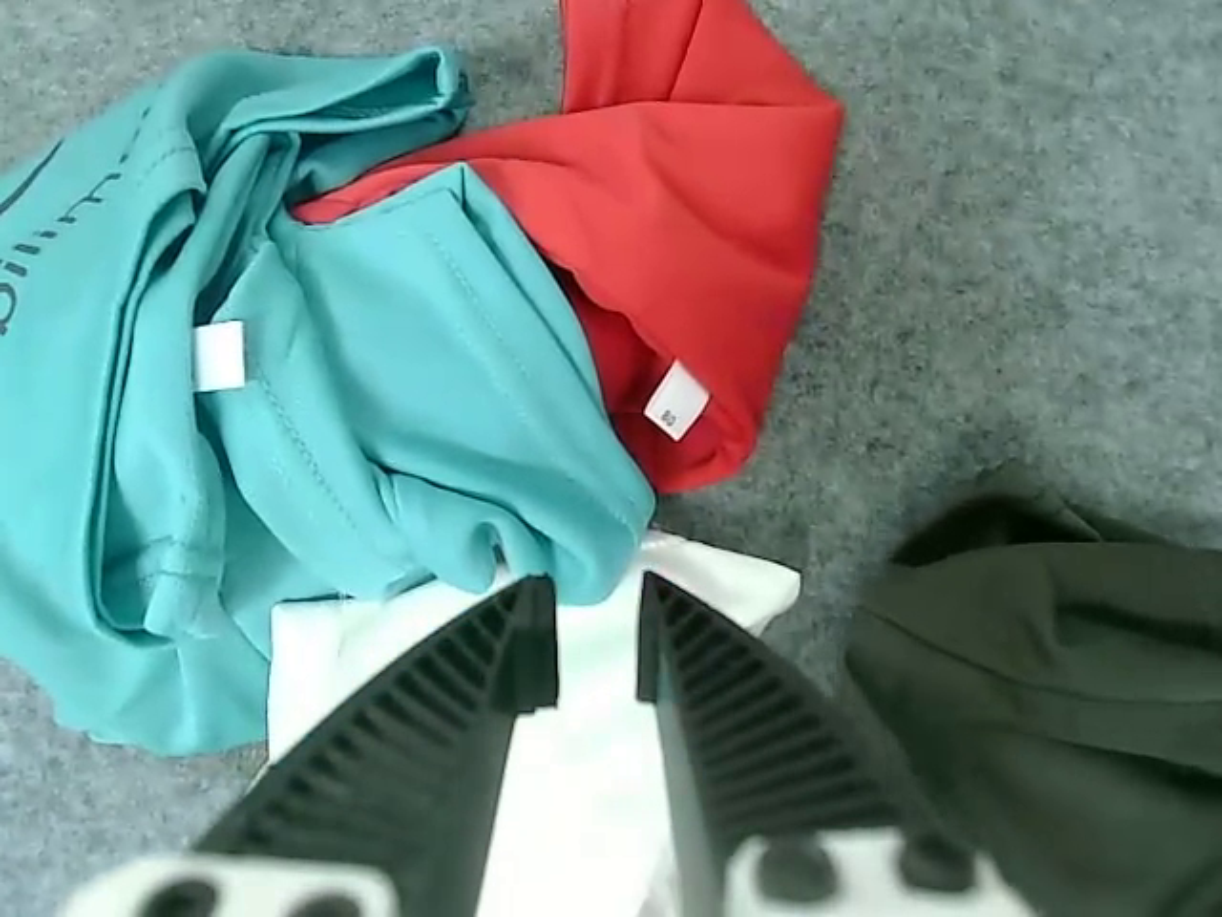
[request] What would you say the width of the small white label located at x=676, y=405 is in meters? A rough figure will do.
[reply] ~0.01 m
[request] Estimate the real-world distance between the small white label located at x=676, y=405 and the red shirt located at x=669, y=195. Measure in meters. A rough figure will do.
[reply] ~0.04 m
